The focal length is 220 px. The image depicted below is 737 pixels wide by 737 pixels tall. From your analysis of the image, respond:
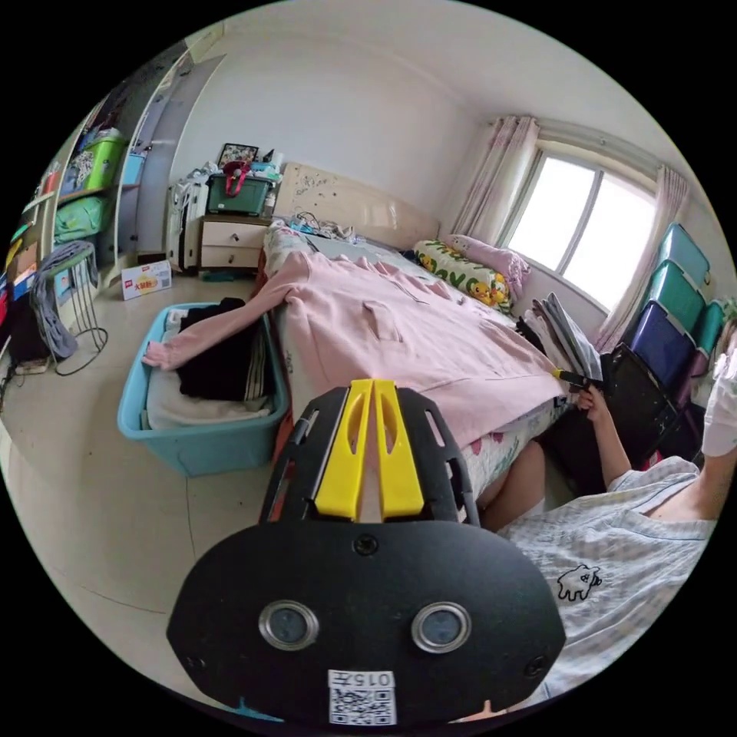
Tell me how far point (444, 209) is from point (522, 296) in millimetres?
2547

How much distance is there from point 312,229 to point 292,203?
91.6 centimetres

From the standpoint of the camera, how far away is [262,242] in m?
2.235

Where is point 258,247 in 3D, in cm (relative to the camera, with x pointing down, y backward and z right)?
(-162.8, -225.6, -143.9)

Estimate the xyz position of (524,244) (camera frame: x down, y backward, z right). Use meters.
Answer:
(-2.368, -2.882, 2.806)

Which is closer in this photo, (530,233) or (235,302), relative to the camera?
(235,302)

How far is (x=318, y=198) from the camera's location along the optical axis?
275.6 centimetres

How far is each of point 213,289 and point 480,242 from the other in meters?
3.848

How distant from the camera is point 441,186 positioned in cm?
330.6

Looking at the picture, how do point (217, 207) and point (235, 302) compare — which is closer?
point (235, 302)

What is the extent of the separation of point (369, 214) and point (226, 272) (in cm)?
265.0

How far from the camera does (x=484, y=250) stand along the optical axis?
2617mm

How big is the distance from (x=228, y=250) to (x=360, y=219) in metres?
2.347

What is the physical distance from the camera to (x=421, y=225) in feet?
12.402

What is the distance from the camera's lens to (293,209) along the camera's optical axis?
2.684 m

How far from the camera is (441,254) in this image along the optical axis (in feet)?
9.751

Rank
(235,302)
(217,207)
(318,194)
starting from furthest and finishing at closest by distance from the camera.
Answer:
1. (318,194)
2. (217,207)
3. (235,302)

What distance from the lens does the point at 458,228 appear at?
3.402 metres

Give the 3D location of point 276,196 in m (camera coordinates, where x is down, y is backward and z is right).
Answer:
(-2.679, -2.377, -1.410)

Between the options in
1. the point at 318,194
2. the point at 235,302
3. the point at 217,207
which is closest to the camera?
the point at 235,302

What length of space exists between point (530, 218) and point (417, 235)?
2.333 m

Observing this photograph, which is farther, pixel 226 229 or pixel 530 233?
pixel 530 233

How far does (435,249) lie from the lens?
3055 millimetres
